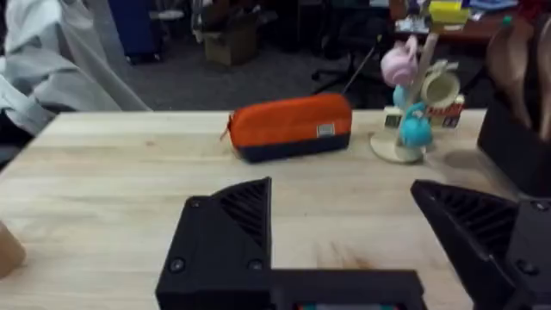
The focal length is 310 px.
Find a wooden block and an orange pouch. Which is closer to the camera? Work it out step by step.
Wooden block: pixel (12, 251), depth ≈ 41.1 cm
Orange pouch: pixel (299, 126), depth ≈ 57.0 cm
Depths: 41.1 < 57.0
Closer to the camera: wooden block
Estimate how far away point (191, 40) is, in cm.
389.6
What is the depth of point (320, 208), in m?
0.496
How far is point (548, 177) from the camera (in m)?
0.432
